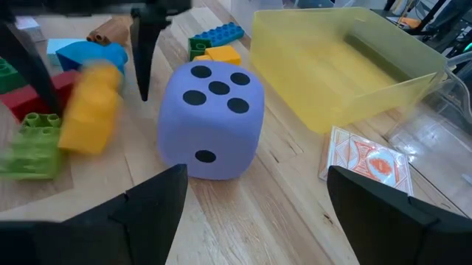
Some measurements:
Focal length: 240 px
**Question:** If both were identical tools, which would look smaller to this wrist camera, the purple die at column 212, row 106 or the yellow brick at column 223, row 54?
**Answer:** the yellow brick

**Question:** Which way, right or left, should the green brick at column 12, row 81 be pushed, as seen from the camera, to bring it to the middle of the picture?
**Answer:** right

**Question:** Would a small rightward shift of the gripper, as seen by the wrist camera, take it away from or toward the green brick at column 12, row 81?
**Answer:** away from

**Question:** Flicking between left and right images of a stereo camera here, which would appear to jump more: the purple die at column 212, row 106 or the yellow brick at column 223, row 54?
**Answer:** the purple die

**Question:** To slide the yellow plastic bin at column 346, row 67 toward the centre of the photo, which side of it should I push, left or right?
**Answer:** right

